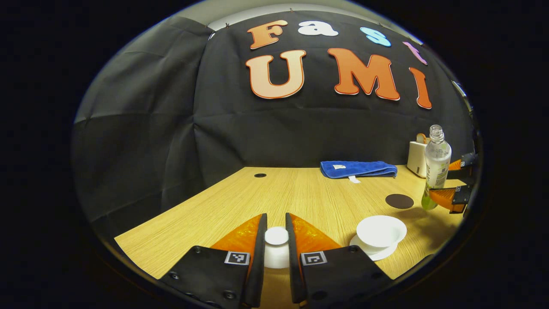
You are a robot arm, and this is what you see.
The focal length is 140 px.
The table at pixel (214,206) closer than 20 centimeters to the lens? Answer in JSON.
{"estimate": false}
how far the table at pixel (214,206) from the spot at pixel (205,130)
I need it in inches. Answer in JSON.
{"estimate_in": 19.9}
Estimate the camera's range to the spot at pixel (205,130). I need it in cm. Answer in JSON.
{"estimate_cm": 67.1}
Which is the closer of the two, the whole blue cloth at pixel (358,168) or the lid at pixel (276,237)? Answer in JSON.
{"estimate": "lid"}
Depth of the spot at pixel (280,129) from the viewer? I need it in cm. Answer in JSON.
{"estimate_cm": 68.6}
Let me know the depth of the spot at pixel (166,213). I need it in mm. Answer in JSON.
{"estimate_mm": 266}
